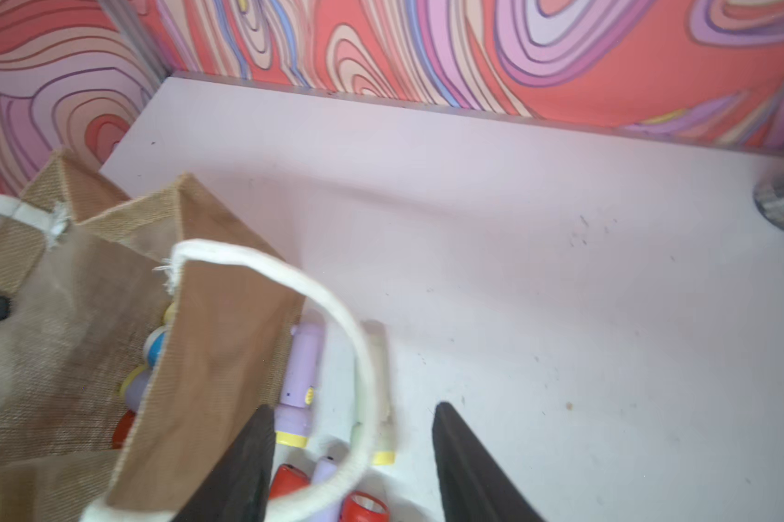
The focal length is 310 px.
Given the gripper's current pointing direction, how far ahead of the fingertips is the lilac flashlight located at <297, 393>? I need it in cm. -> about 17.3 centimetres
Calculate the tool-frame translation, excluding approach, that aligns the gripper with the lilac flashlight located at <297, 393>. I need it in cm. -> 6.4 centimetres to the left / 20.0 centimetres down
